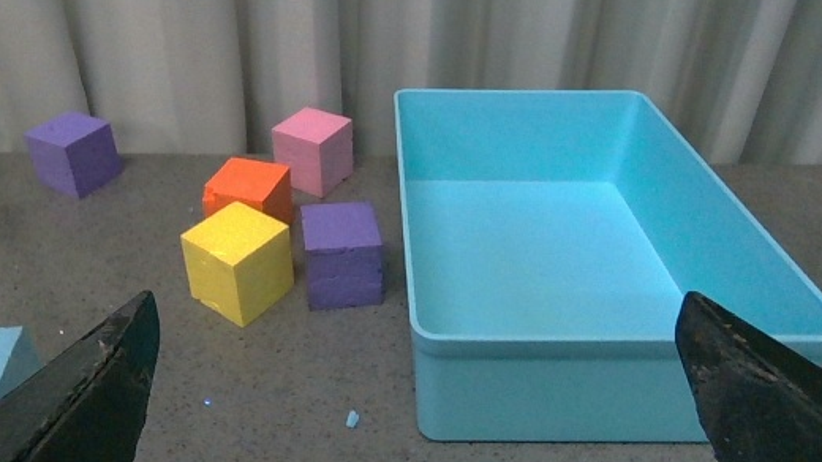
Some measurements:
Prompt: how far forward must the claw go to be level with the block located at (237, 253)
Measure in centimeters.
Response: 28 centimeters

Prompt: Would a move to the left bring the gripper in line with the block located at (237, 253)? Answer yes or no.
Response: yes

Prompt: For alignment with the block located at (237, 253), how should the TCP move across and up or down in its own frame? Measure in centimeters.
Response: left: 9 centimeters, down: 21 centimeters

